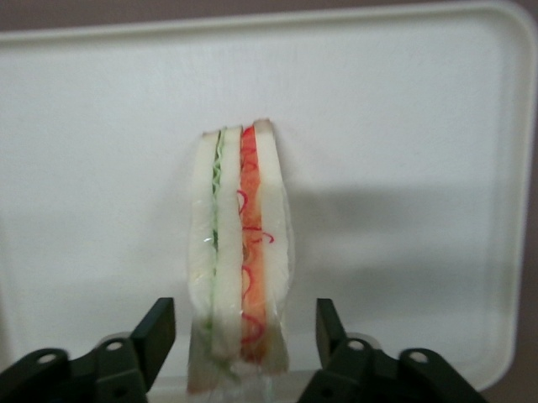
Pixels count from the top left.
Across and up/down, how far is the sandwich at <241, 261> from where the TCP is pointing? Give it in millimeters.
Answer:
Left: 1 millimeter, up: 29 millimeters
